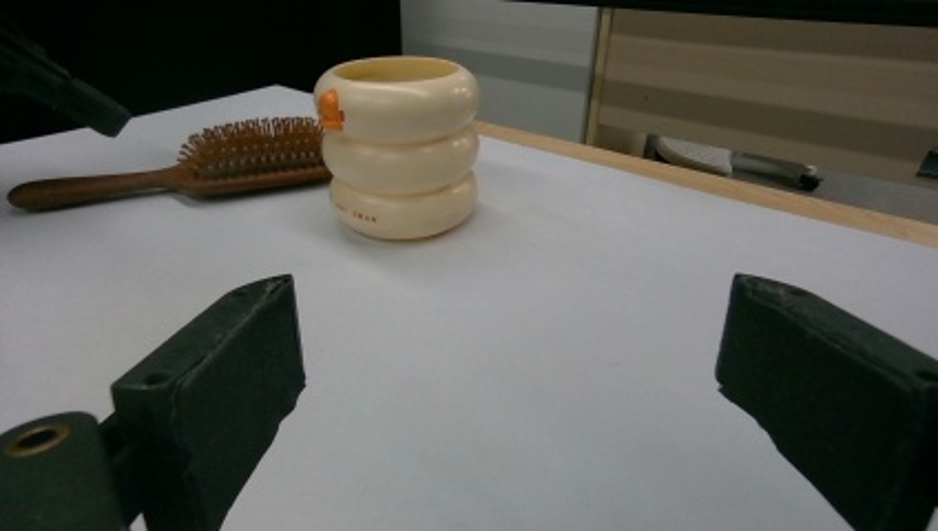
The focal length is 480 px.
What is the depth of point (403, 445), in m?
0.186
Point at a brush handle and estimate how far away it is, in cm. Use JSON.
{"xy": [60, 193], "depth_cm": 35.6}
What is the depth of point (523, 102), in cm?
158.4
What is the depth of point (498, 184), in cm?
39.2
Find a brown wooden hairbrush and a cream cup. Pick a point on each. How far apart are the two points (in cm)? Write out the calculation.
Brown wooden hairbrush: pixel (259, 153), depth ≈ 37.4 cm
Cream cup: pixel (381, 215), depth ≈ 29.8 cm
Gap in the image plane ≈ 12.3 cm
Depth gap = 37.4 - 29.8 = 7.6 cm
Straight-line distance = √(gap in the image plane² + depth gap²) = √(12.3² + 7.6²) = 14.5 cm
